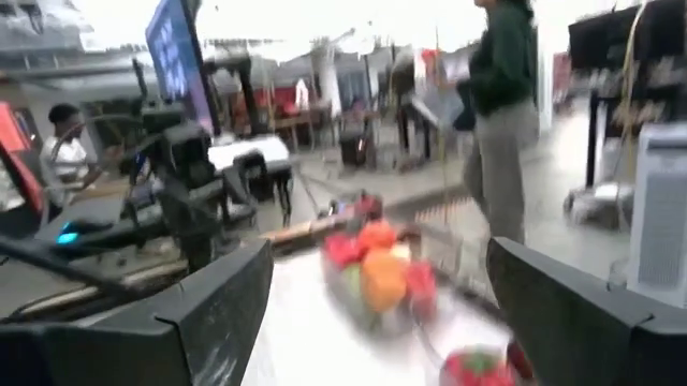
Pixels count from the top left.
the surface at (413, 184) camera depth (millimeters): 4651
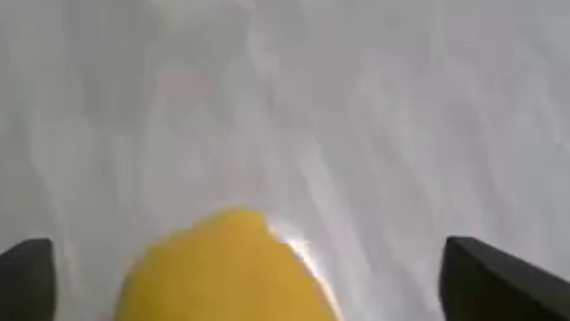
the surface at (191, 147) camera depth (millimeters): 194
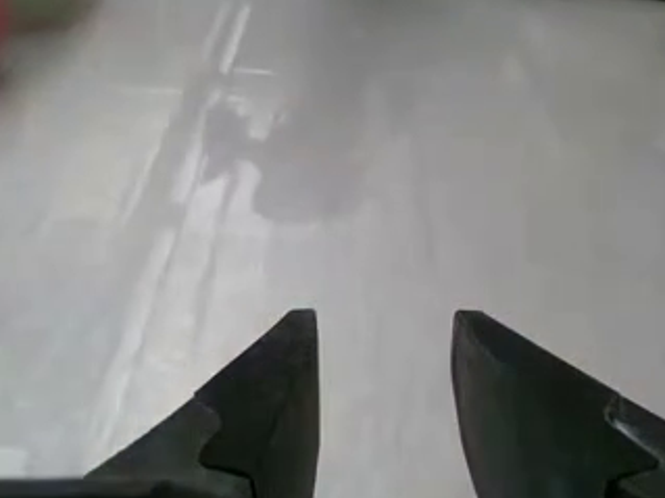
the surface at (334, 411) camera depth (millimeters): 269
